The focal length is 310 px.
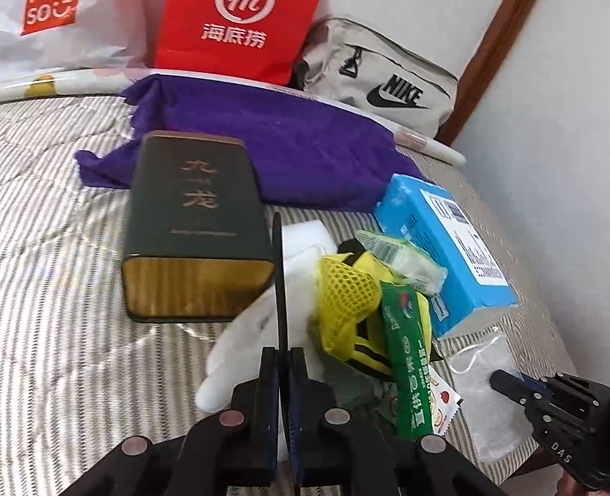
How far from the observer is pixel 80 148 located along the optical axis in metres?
0.242

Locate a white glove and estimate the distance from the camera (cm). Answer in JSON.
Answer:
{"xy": [235, 346], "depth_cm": 15.1}

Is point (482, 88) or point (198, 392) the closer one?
point (198, 392)

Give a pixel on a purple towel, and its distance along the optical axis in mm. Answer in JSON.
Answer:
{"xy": [285, 144], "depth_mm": 360}

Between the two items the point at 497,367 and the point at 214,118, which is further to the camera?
the point at 214,118

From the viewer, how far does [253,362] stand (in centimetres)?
14.4

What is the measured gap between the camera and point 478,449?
188mm

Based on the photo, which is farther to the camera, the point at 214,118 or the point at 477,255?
the point at 214,118

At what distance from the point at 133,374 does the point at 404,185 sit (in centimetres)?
27.6

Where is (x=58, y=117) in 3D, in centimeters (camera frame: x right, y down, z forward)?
(-29.2, -16.9, 26.1)

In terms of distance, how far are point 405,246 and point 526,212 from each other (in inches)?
23.42

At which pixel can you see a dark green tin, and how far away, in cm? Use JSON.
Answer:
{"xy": [195, 225], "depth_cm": 14.6}

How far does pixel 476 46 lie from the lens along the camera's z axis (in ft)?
1.979

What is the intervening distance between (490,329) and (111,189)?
1.322 ft

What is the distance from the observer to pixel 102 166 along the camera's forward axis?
0.198 m

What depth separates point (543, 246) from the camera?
0.546m

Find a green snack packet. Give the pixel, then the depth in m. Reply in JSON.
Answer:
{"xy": [406, 356], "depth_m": 0.158}

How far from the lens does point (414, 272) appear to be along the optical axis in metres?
0.209

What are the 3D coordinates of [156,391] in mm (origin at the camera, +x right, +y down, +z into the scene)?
(-80, 77, 141)

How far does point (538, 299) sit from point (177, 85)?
64.2cm

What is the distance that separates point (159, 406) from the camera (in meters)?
0.136

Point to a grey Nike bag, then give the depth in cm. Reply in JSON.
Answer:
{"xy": [381, 74], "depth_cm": 48.0}

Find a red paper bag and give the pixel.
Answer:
(240, 3)
